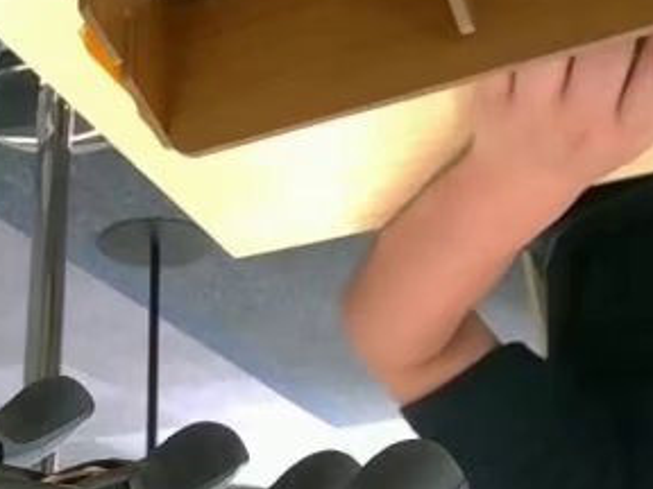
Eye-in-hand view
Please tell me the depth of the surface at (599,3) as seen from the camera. The surface at (599,3) sits about 10.6 inches away.
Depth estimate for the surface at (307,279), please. Roughly 112.7 inches.
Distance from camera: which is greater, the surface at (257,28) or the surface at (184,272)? The more distant is the surface at (184,272).
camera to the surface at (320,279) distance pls Estimated at 112.9 inches.
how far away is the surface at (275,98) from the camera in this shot Looks like 11.7 inches.
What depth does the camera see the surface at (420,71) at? Maybe 11.1 inches.
